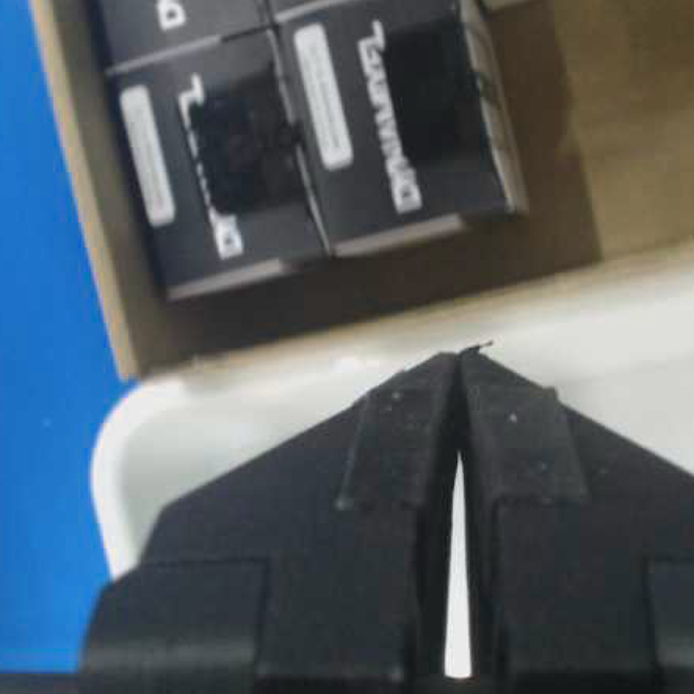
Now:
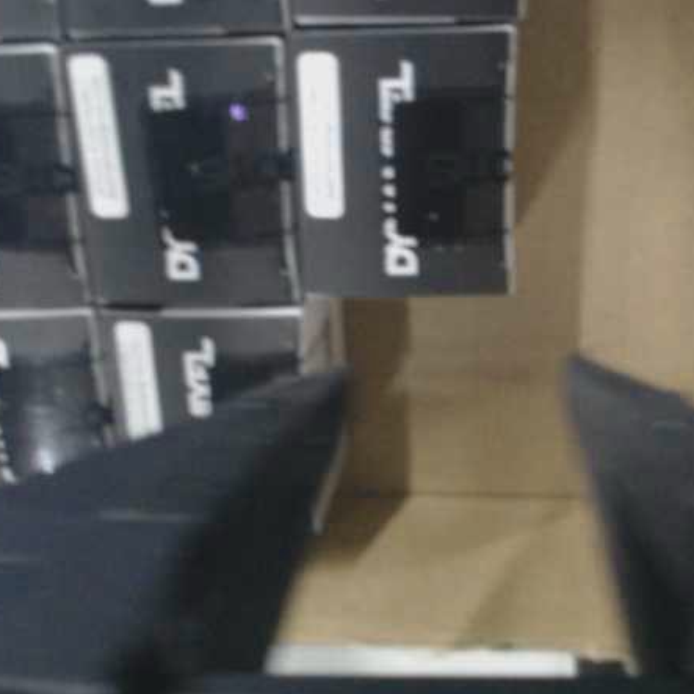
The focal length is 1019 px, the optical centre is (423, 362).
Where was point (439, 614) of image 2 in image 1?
[652, 276]
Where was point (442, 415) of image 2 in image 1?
[618, 165]
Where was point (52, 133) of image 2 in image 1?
out of view
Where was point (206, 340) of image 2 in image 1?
[374, 33]
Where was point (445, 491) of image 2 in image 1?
[638, 247]
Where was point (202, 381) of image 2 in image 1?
[377, 75]
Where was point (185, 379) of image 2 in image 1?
[361, 78]
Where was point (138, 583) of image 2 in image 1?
on the gripper
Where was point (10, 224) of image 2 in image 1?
out of view
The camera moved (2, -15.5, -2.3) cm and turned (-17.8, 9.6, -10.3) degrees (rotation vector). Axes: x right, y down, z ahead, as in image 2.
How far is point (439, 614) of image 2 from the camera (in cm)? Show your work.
Same point in image 1: (652, 276)
Lens distortion: small
Corrected for the turn = (652, 276) rotated by (17.8, -9.6, 10.3) degrees = (529, -24)
Shift in y = -24 - 614 = -638 px
Pixels from centre = -24 - 362 = -386 px
Depth = (focal length * move down - pixels from centre * move ahead) / shift = (1019 * (-15.5) - (-386) * (-2.3)) / (-638) = (-15794.5 - 887.8) / (-638) = -16682.3 / (-638) = 26.1 cm
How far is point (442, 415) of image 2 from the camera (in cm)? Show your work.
Same point in image 1: (618, 165)
Lens distortion: small
Corrected for the turn = (618, 165) rotated by (17.8, -9.6, 10.3) degrees = (521, -159)
Shift in y = -159 - 415 = -574 px
Pixels from centre = -159 - 362 = -521 px
Depth = (focal length * move down - pixels from centre * move ahead) / shift = (1019 * (-15.5) - (-521) * (-2.3)) / (-574) = (-15794.5 - 1198.3) / (-574) = -16992.8 / (-574) = 29.6 cm
